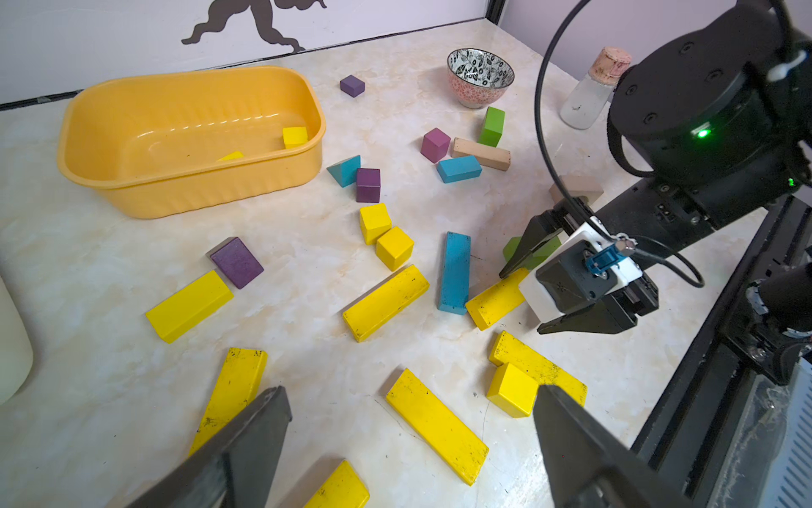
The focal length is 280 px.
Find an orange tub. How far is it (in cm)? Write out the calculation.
Position in the image: (150, 131)
Endpoints: (183, 72), (198, 208)
Apparent span = sqrt((198 - 183)^2 + (208 - 72)^2) = 137 px
True span: about 16.6 cm
Distance from the camera = focal length * true span / apparent span = 280 * 16.6 / 137 = 33.9 cm
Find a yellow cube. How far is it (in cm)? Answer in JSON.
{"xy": [393, 249], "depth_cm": 30.2}
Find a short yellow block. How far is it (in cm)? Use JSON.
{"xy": [500, 299], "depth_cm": 29.6}
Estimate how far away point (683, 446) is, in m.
0.27
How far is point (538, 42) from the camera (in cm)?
75.4
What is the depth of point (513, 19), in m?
0.78
